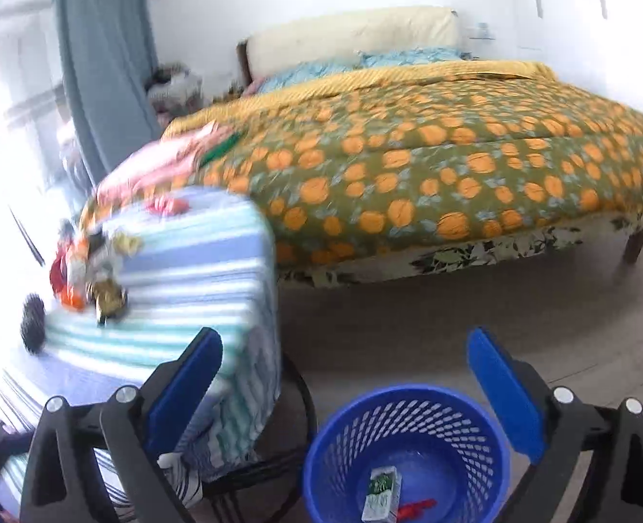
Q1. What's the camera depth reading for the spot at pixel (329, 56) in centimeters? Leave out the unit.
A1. 180.6

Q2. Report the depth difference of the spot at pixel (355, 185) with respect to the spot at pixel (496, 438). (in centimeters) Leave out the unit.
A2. 21.3

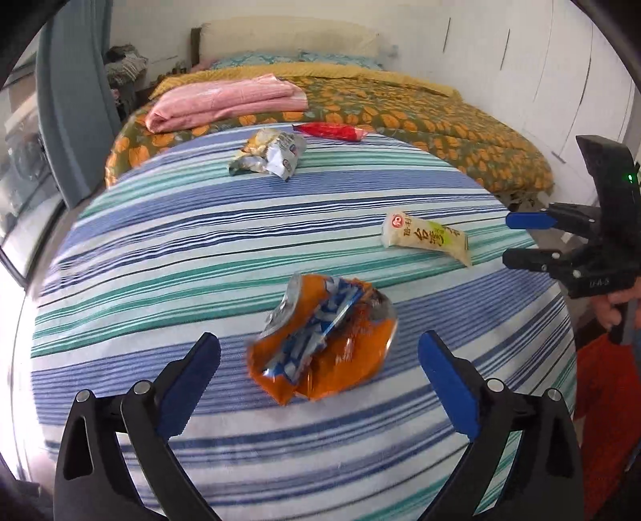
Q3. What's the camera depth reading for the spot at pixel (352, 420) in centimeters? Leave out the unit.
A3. 12.6

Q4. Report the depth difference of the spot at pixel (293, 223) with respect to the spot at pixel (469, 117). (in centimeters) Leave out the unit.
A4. -55.0

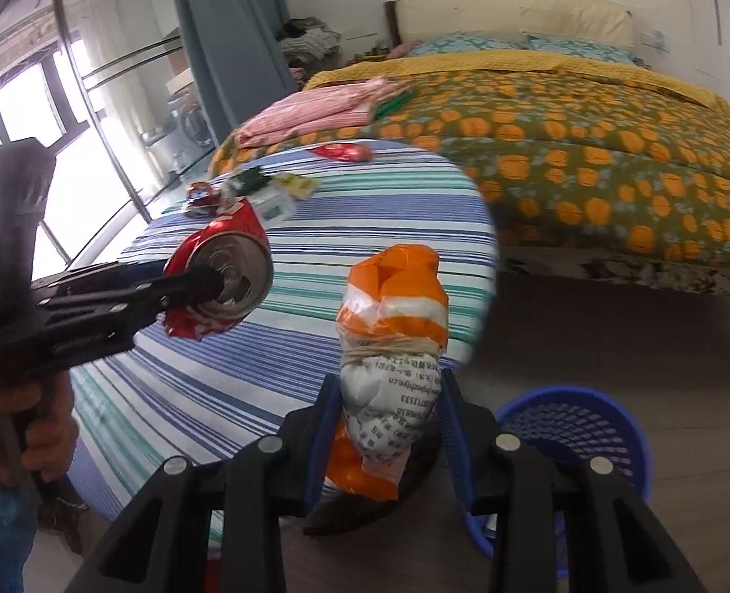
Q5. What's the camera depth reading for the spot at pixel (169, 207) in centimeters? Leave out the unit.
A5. 59.1

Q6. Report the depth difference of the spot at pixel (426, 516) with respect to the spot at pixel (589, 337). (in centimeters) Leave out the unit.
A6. -12.9

